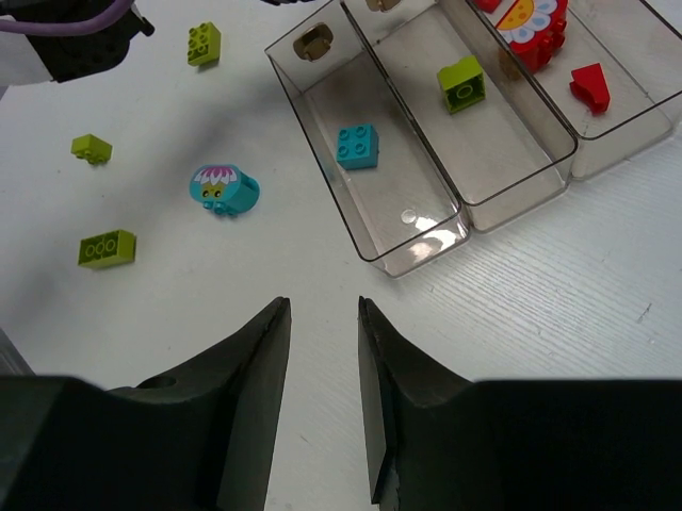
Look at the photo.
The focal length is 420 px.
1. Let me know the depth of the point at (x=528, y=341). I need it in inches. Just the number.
11.6
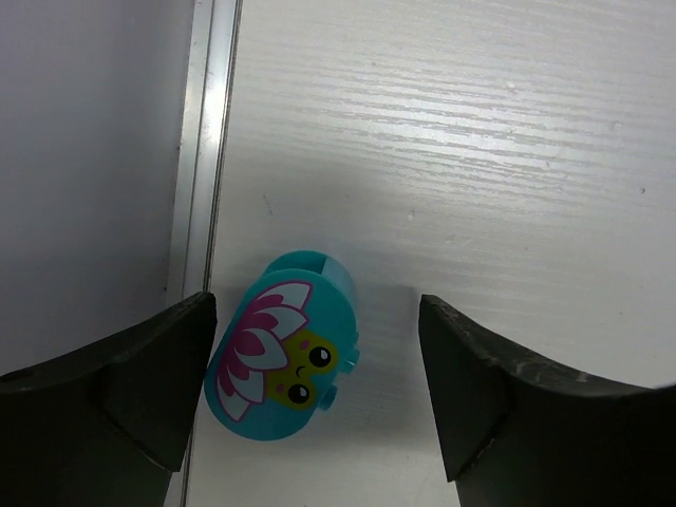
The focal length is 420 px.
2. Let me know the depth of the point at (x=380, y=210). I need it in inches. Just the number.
6.0
